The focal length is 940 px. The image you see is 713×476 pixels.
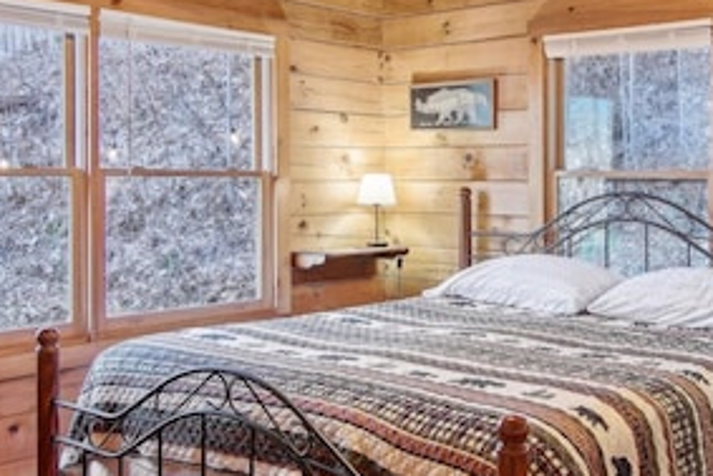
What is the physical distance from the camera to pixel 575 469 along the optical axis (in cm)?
211

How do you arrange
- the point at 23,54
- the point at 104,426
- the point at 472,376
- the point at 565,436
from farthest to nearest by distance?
the point at 23,54
the point at 104,426
the point at 472,376
the point at 565,436

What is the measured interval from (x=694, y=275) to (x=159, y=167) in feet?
8.13

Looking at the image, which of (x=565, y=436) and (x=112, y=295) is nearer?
(x=565, y=436)

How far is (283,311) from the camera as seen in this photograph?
16.4ft

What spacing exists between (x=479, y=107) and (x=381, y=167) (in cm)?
82

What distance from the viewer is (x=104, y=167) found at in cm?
434

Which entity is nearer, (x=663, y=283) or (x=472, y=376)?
(x=472, y=376)

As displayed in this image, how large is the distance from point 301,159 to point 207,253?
72cm

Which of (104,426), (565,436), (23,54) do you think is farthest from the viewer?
(23,54)

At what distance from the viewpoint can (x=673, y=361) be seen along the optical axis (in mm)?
2878

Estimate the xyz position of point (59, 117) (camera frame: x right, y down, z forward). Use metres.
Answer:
(-1.23, -0.52, 4.24)

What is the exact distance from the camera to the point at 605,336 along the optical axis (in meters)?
3.34

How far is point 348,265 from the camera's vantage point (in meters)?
5.28

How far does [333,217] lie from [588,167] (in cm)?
148

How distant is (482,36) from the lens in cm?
498

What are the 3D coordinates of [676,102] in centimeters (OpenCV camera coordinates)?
(149, -63, 419)

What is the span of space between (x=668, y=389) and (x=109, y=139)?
9.09ft

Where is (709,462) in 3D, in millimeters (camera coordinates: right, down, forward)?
(1002, 643, 2588)

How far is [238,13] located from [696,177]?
2362 mm

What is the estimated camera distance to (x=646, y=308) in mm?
3621

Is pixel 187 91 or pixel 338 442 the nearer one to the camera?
pixel 338 442

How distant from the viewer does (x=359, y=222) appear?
5445mm
